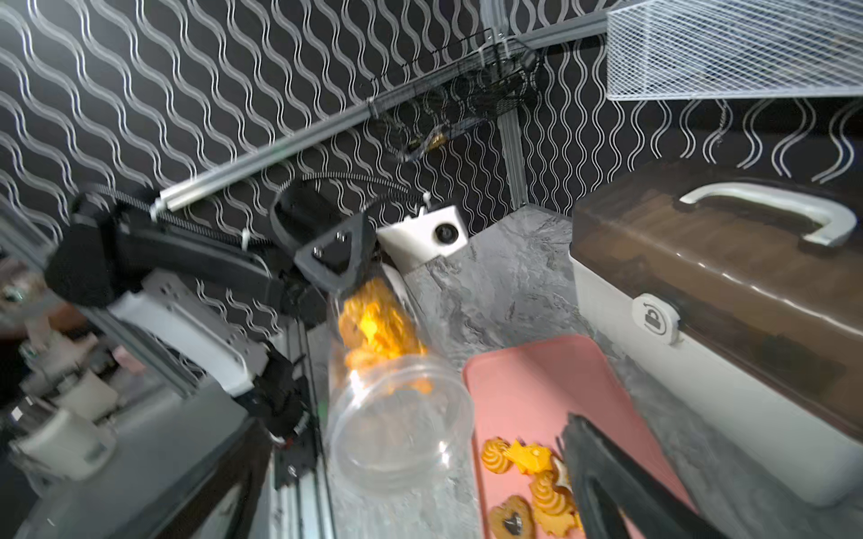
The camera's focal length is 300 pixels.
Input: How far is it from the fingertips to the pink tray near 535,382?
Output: 43.1 cm.
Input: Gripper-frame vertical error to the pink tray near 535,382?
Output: Down by 27.5 cm.
